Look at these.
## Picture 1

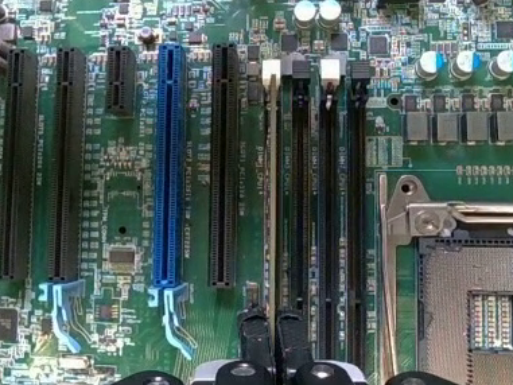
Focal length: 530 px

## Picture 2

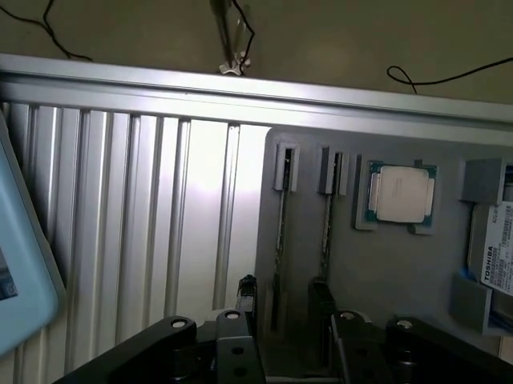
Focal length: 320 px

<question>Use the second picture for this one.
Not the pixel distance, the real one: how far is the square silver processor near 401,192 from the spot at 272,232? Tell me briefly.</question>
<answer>Estimated: 10.2 centimetres.</answer>
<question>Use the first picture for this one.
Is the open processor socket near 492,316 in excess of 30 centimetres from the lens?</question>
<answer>no</answer>
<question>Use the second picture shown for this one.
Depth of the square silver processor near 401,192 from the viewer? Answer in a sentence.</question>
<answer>The square silver processor near 401,192 sits about 23.6 centimetres away.</answer>
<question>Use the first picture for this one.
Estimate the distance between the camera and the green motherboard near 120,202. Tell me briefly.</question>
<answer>Approximately 20.4 centimetres.</answer>
